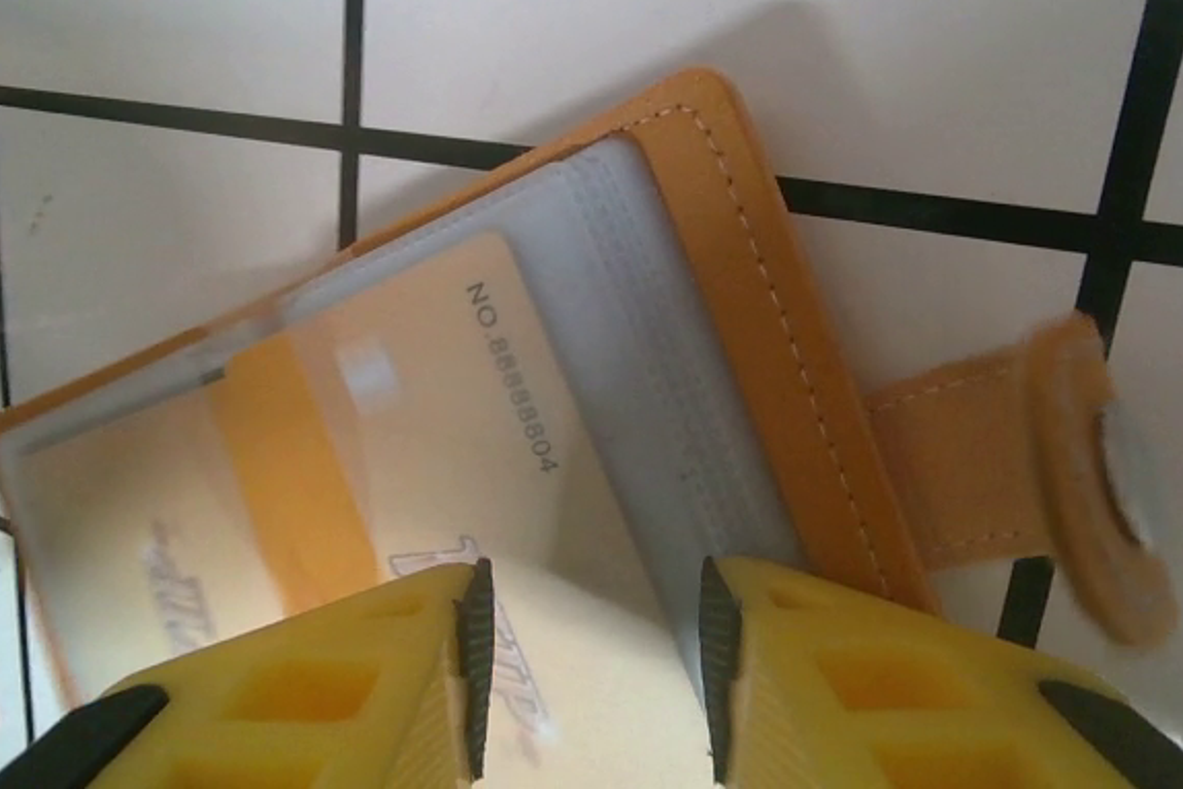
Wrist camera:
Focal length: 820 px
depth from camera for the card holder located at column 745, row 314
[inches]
3.5
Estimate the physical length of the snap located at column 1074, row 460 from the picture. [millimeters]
35
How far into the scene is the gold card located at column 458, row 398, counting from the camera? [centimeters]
10.3
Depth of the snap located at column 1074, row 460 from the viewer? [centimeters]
8.5
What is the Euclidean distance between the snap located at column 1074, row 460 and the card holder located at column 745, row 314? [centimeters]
3.7
